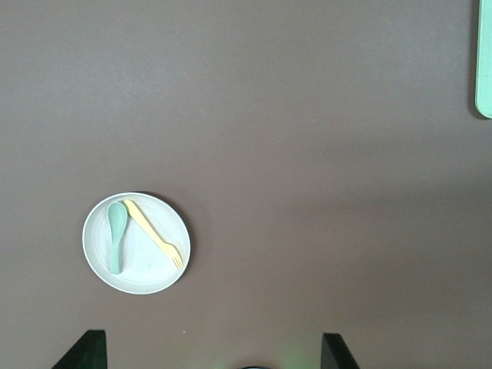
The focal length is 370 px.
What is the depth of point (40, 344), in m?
0.757
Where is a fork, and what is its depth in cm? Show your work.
Pixel: (166, 248)
Edge pixels: (124, 201), (183, 264)
Size in pixels = √((183 - 124)² + (264 - 201)²) = 86 px
Real size ≈ 15.9 cm
Depth = focal length · real size / size in pixels = 370 · 15.9 / 86 = 68.4 cm
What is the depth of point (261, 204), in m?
0.663
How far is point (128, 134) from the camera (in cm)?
63.3
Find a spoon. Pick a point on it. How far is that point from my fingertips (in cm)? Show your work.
Where the fingertips would meet: at (215, 353), depth ≈ 16.4 cm
Spoon: at (117, 211), depth ≈ 66.0 cm
Ahead = object depth - fingertip depth = 66.0 - 16.4 = 49.6 cm
Right of the fingertips ≈ -20.9 cm
Down from the fingertips ≈ -7.0 cm
Distance = √(ahead² + right² + down²) = √(49.6² + (-20.9)² + (-7.0)²) = 54.3 cm
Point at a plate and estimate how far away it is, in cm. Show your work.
Pixel: (148, 272)
Edge pixels: (83, 243), (190, 243)
Size in pixels = 190 - 83 = 107 px
Real size ≈ 20.1 cm
Depth = focal length · real size / size in pixels = 370 · 20.1 / 107 = 69.5 cm
